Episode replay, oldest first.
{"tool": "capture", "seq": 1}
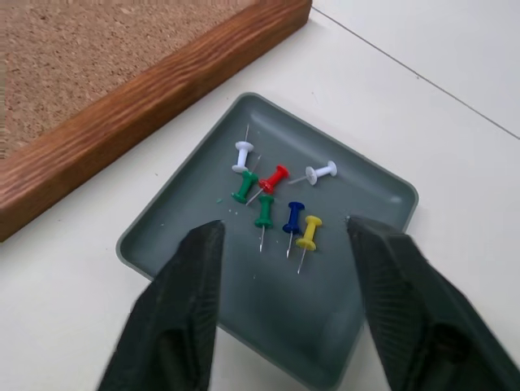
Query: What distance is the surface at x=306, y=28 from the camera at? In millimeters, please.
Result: 206
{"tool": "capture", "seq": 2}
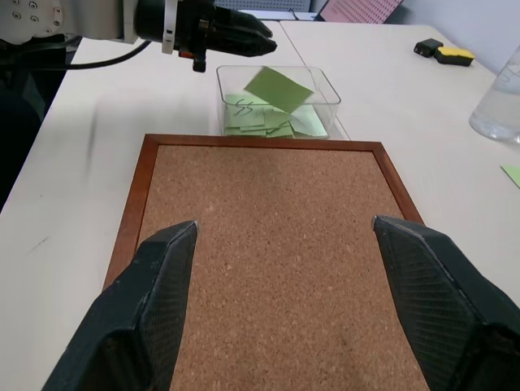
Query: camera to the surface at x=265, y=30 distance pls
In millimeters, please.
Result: 350
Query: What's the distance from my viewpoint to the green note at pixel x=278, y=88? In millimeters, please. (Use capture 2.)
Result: 419
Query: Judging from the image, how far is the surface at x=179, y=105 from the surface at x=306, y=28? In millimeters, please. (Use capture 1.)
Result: 106
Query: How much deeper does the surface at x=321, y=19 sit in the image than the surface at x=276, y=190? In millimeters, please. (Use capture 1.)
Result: 54
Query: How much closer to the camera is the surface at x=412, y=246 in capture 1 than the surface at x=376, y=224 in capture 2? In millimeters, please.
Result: 29
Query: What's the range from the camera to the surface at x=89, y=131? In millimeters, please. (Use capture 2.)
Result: 395
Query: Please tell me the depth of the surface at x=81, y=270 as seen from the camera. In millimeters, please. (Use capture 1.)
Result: 131
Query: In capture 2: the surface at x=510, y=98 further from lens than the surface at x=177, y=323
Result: yes
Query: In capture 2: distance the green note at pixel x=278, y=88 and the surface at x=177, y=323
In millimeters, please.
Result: 384
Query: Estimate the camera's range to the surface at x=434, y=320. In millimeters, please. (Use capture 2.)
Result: 69
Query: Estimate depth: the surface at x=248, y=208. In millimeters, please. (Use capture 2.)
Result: 310
